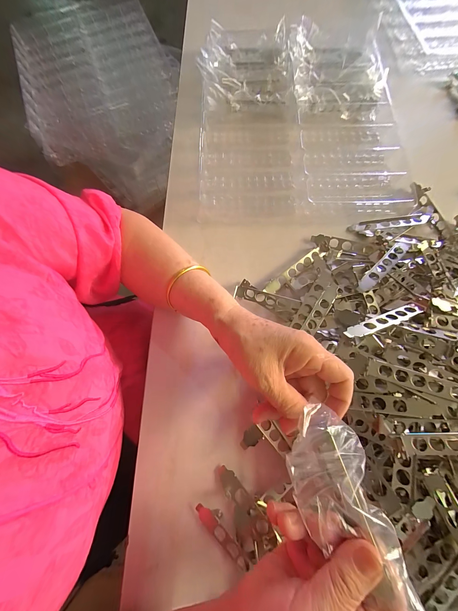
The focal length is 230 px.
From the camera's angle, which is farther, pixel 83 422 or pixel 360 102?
pixel 360 102

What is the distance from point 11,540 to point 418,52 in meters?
0.892

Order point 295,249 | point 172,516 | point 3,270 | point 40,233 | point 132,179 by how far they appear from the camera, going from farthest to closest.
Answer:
1. point 132,179
2. point 295,249
3. point 172,516
4. point 40,233
5. point 3,270

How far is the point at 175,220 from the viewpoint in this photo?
0.376 m

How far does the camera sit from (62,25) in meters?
0.573

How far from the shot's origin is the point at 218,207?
386 mm

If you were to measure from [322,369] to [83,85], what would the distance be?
82.5 cm

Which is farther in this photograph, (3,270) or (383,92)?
(383,92)

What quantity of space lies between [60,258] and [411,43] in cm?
75.3

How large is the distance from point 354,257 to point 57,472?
0.417 meters

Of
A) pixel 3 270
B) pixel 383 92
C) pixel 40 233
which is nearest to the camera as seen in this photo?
pixel 3 270

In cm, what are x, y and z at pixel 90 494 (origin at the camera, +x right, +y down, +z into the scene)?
(-11.7, 16.0, 19.6)

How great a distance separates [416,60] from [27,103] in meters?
0.815

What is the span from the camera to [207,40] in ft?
1.416

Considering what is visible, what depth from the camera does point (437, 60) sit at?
461mm

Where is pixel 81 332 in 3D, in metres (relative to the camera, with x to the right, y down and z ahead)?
(-0.136, 0.025, 0.214)

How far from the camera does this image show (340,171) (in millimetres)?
409

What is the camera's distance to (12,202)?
18.7cm

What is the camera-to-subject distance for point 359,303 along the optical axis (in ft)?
1.035

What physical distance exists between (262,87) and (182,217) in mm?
298

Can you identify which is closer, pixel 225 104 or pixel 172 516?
pixel 172 516

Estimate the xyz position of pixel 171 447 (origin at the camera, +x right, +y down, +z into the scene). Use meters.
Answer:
(-0.072, 0.177, 0.288)

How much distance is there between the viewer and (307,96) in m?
0.399
